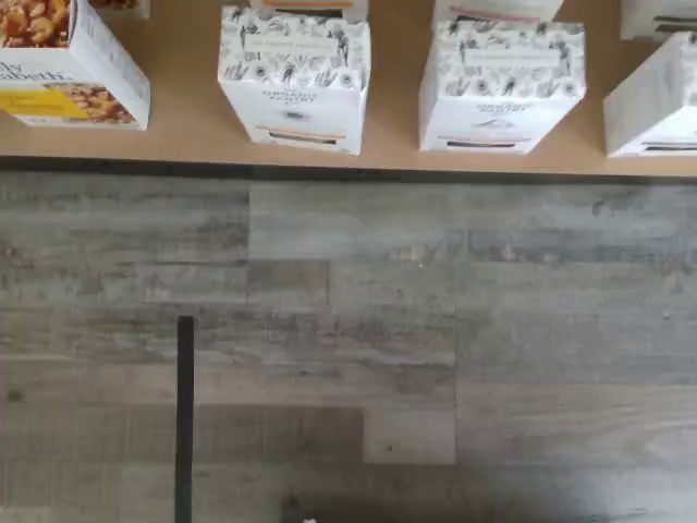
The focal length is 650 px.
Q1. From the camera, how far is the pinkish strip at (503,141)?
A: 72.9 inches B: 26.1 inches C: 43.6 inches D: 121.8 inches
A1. B

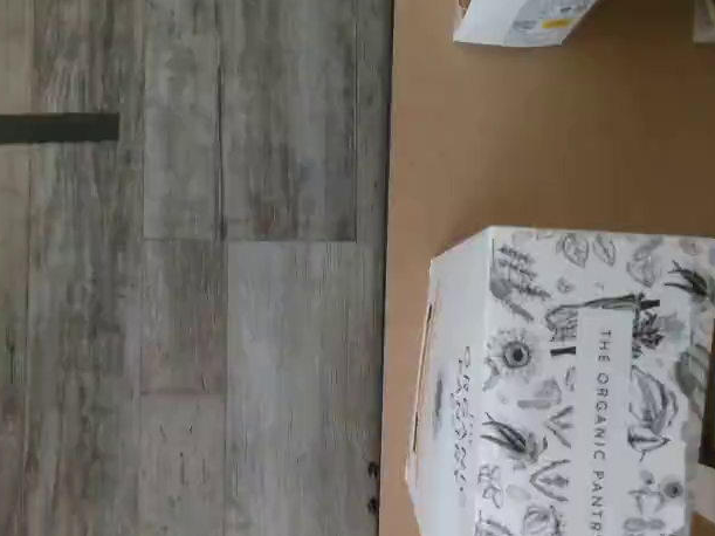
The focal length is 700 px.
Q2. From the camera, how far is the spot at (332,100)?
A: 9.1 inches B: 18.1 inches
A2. B

